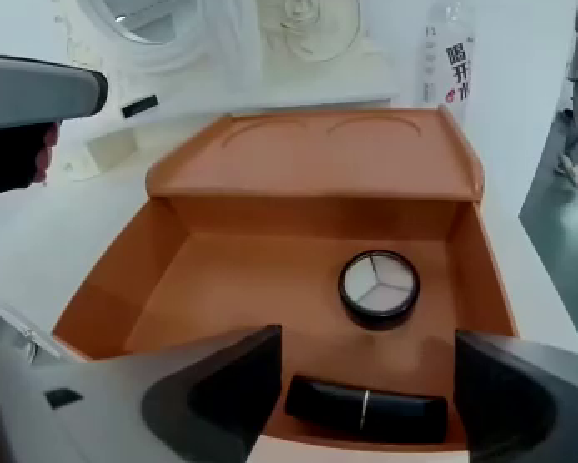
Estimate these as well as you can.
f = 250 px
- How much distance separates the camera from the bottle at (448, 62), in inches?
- 8.3 in
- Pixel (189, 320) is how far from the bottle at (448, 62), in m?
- 0.360 m
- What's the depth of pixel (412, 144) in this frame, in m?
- 0.167 m
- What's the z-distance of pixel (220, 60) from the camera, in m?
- 0.291 m
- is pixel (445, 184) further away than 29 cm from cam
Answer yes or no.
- No
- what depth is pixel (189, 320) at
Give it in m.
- 0.182 m
